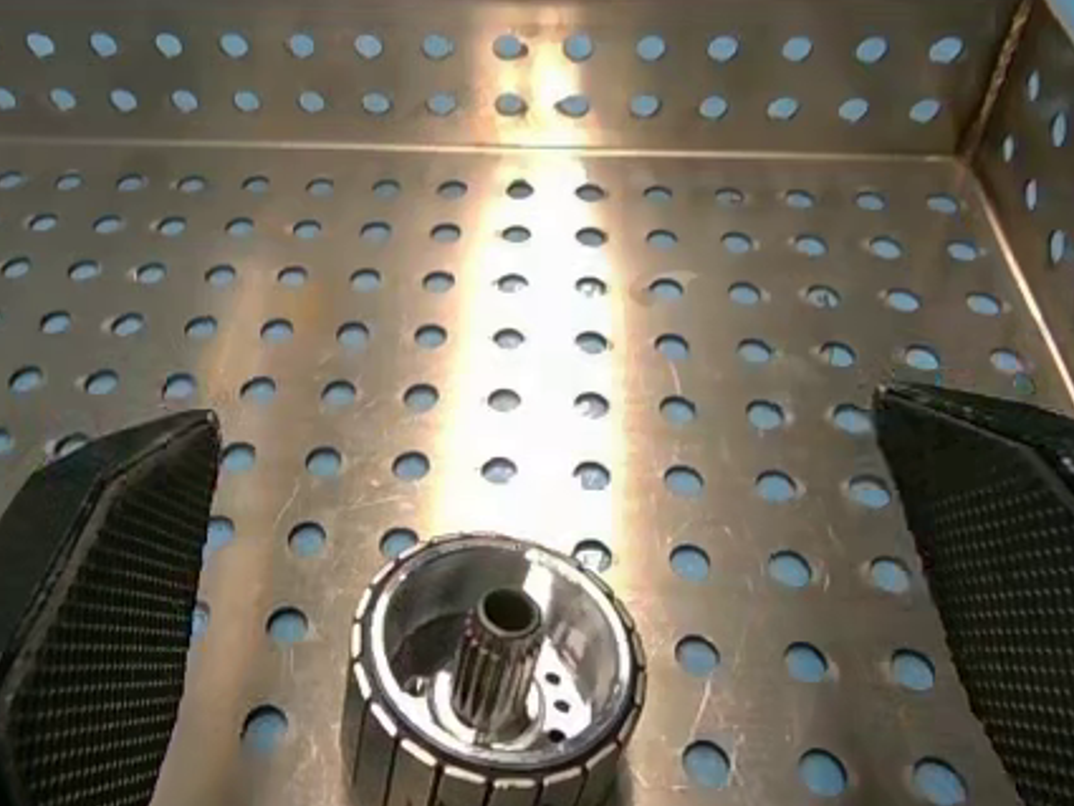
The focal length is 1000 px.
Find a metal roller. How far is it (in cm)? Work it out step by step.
Location: (496, 665)
Opposite edges: (353, 663), (621, 753)
Span in the image = sqrt((621 - 353)**2 + (753 - 663)**2) = 283 px
Actual span ~ 3.3 cm
Distance = focal length * actual span / span in the image = 1000 * 3.3 / 283 = 11.7 cm
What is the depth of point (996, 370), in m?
0.184
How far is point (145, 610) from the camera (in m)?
0.081
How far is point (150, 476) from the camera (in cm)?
8.5
